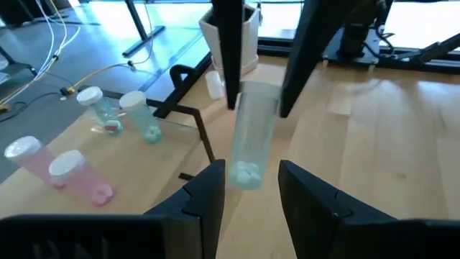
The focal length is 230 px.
**Question:** Which is the closer one to the gripper tips, the pale round bottle cap near (90, 96) or the pink bottle near (70, 169)?
**Answer:** pink bottle

